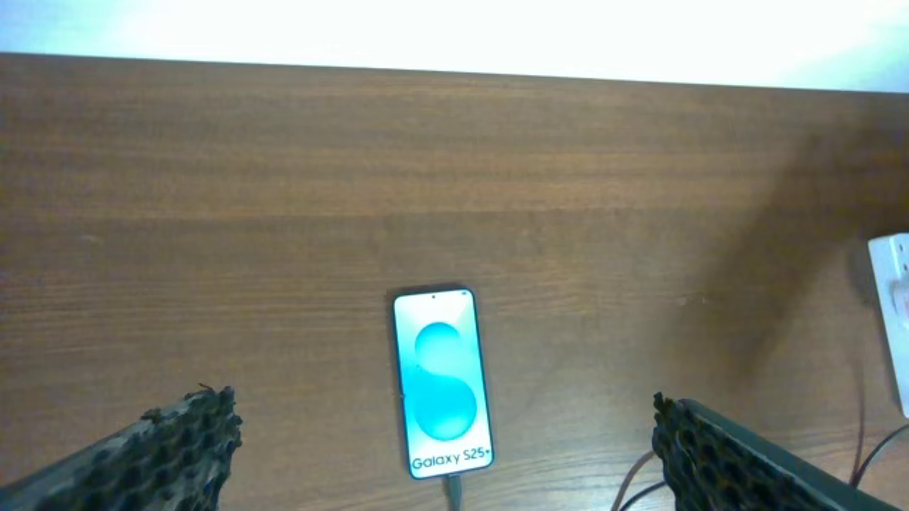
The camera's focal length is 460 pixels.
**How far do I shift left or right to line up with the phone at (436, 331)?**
1.7 cm to the left.

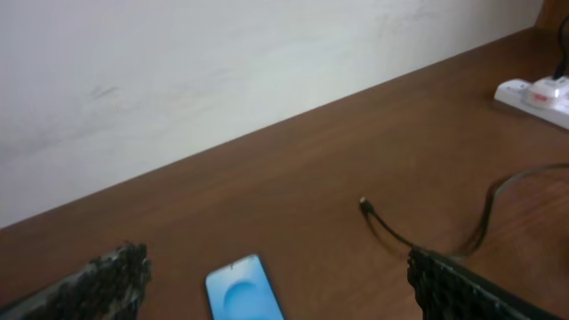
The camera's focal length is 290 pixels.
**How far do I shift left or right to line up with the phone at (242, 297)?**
5.0 cm to the left.

